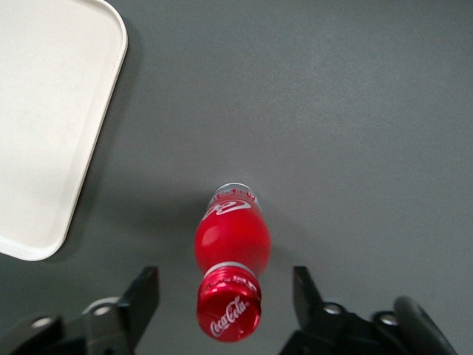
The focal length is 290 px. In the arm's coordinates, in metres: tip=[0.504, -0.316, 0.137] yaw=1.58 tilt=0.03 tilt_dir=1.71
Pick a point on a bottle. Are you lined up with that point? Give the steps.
Bottle: pixel (231, 238)
Spot straight below the gripper: (221, 275)
Offset right in the image ≈ 0.006 m
Offset up in the image ≈ 0.024 m
Image right, in the arm's axes = (cos(yaw), sin(yaw)) = (cos(1.58), sin(1.58)) = (-0.009, 1.000)
Image up, in the arm's axes = (-sin(yaw), cos(yaw)) = (-1.000, -0.009)
Move = offset right · image right + offset up · image up = 0.006 · (-0.009, 1.000) + 0.024 · (-1.000, -0.009) = (-0.024, 0.006) m
Goal = tip + move = (0.504, -0.316) + (-0.024, 0.006) = (0.480, -0.310) m
Distance to move = √((-0.024)² + 0.006²) = 0.025 m
Lined up (within 0.02 m)? 0.025 ≥ 0.02, so no
